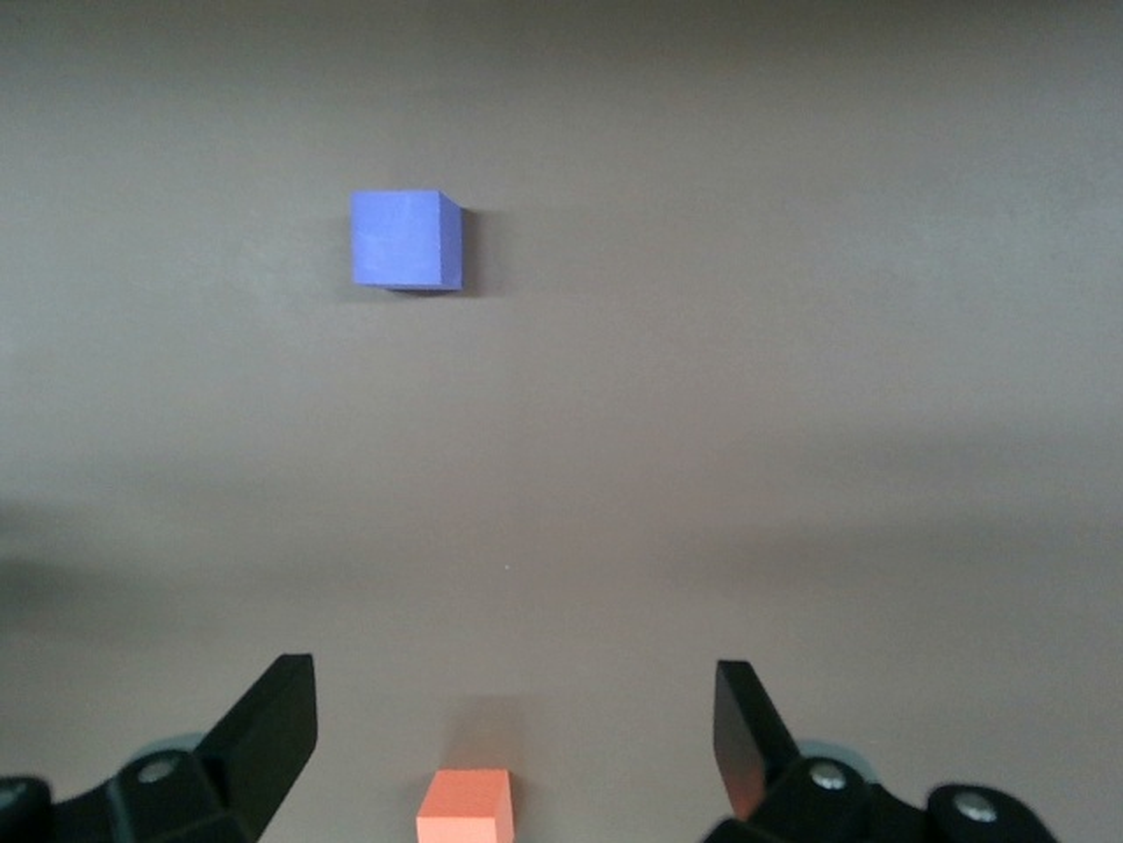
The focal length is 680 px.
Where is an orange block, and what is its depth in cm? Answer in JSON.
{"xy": [467, 810], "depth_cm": 52.0}
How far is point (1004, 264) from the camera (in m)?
0.48
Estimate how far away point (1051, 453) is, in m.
0.49
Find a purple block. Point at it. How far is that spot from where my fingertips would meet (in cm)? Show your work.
Where the fingertips would meet: at (521, 671), depth ≈ 16.4 cm
Purple block: at (406, 241), depth ≈ 44.4 cm
Forward = object depth − fingertip depth = 44.4 − 16.4 = 28.0 cm
Right of the fingertips ≈ -9.4 cm
Down from the fingertips ≈ -17.9 cm
Straight-line distance = √(forward² + right² + down²) = √(28.0² + (-9.4)² + (-17.9)²) = 34.5 cm
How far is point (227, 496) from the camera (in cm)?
54.6
